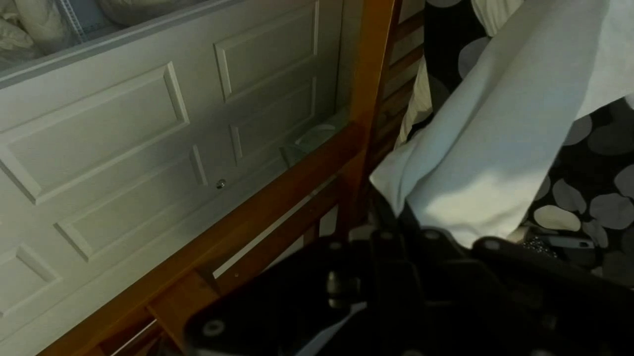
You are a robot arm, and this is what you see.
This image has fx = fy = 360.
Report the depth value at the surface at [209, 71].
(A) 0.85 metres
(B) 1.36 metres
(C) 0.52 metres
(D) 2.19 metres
B
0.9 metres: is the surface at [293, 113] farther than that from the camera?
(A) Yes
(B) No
A
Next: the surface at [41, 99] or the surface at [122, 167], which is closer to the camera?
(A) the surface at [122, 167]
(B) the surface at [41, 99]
B
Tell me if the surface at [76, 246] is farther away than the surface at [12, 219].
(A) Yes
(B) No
A
